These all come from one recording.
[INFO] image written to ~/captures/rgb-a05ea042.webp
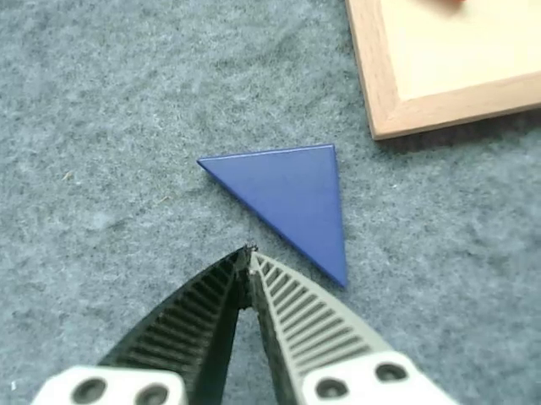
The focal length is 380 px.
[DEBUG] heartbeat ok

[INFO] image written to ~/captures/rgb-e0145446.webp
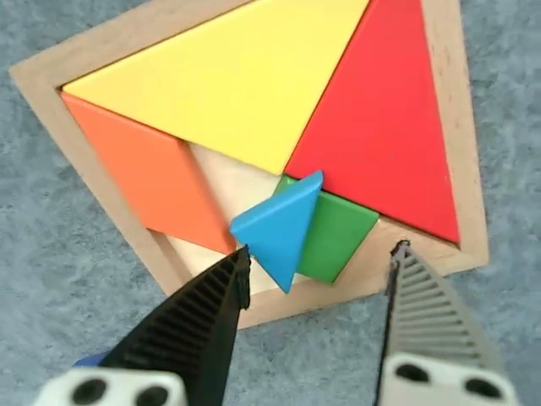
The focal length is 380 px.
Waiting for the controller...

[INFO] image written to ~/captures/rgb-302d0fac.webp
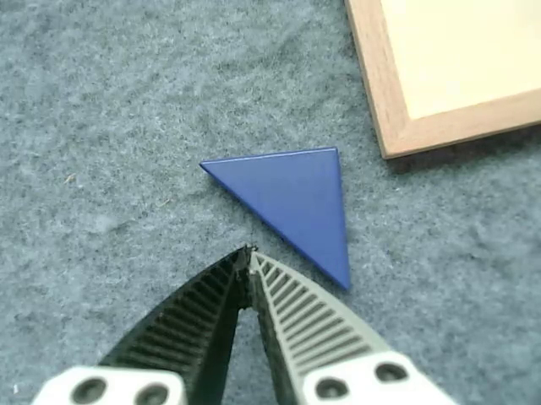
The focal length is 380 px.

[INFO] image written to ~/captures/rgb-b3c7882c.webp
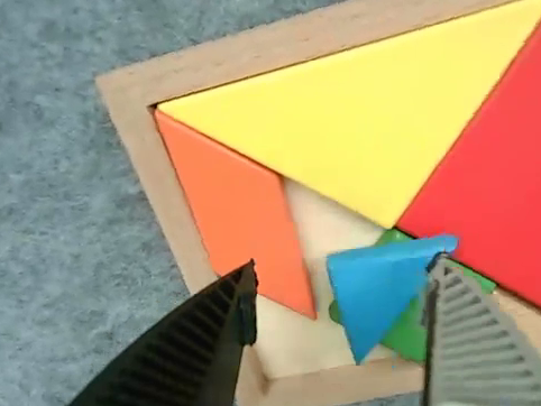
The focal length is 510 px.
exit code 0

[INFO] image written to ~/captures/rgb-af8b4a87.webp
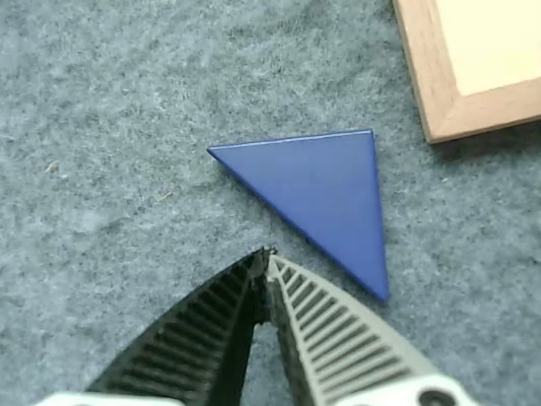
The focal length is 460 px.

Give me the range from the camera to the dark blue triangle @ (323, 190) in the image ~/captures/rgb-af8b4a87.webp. The dark blue triangle @ (323, 190) in the image ~/captures/rgb-af8b4a87.webp sits about 122 mm away.
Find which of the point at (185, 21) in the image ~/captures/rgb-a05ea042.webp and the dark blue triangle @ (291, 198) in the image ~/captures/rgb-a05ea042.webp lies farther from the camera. the point at (185, 21) in the image ~/captures/rgb-a05ea042.webp
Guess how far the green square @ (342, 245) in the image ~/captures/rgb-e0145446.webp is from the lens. I'd estimate 133 mm.
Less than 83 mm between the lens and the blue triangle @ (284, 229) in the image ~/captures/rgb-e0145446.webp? Nope
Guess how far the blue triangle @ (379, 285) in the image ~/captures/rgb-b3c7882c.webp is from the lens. Close to 136 mm.
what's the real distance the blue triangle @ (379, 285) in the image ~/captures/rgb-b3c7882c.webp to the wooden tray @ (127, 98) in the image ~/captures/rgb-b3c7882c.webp 81 mm or so.
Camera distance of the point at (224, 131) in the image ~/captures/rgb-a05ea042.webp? The depth is 138 mm.
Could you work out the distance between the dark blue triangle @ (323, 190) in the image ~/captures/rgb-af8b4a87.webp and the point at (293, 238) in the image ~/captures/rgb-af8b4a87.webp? My estimate is 19 mm.
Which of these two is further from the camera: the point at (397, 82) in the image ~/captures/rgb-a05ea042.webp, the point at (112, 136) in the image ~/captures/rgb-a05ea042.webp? The point at (112, 136) in the image ~/captures/rgb-a05ea042.webp, I'd say.
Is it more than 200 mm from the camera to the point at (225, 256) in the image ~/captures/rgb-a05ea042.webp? Nope
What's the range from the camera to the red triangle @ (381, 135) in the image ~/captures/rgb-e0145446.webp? 113 mm from the camera.
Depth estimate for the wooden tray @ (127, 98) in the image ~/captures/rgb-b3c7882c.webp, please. The camera is 126 mm from the wooden tray @ (127, 98) in the image ~/captures/rgb-b3c7882c.webp.
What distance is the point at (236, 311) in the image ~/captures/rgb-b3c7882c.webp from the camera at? I'd say 112 mm.
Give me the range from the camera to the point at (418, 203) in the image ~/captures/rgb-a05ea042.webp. Around 125 mm.
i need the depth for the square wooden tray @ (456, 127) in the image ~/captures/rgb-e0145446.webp About 112 mm.
